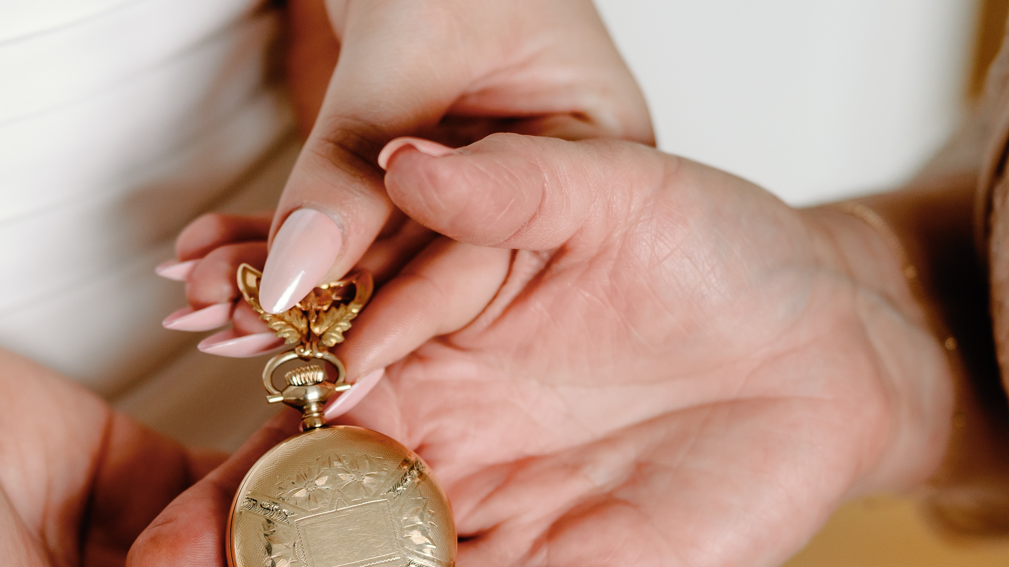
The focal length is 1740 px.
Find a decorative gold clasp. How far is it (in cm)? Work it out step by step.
Location: (309, 341)
Endpoints: (299, 427), (314, 289)
Apparent size = √((314 - 299)² + (427 - 289)²) = 139 px
Physical size ≈ 2.4 cm
Depth = focal length · physical size / apparent size = 1740 · 2.4 / 139 = 30.0 cm
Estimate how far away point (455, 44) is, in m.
0.304
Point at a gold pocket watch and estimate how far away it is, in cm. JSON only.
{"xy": [333, 503], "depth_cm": 29.2}
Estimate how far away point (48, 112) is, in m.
0.320
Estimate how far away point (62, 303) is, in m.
0.342
